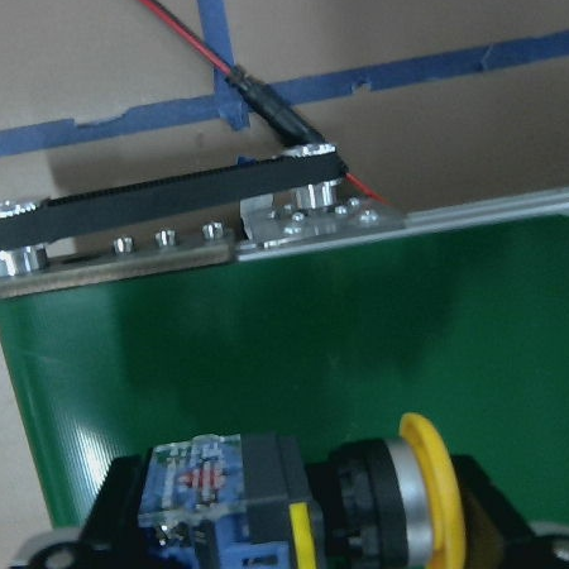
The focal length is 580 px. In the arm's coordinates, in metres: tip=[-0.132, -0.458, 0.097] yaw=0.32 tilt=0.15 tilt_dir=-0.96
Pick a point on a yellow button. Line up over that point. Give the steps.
Yellow button: pixel (306, 491)
Going straight down, the gripper lands at: (278, 422)
Offset right in the image ≈ 0.000 m
Offset up in the image ≈ 0.016 m, ignoring height (the point only appears below the landing spot because of the viewpoint)
Image right, in the arm's axes = (cos(yaw), sin(yaw)) = (cos(0.32), sin(0.32)) = (0.949, 0.315)
Image up, in the arm's axes = (-sin(yaw), cos(yaw)) = (-0.315, 0.949)
Move = offset right · image right + offset up · image up = 0.000 · (0.949, 0.315) + 0.016 · (-0.315, 0.949) = (-0.005, 0.015) m
Target = tip + move = (-0.132, -0.458) + (-0.005, 0.015) = (-0.137, -0.443) m
Distance to move = √((-0.005)² + 0.015²) = 0.016 m
Lined up already (within 0.02 m)? 0.016 < 0.02, so yes
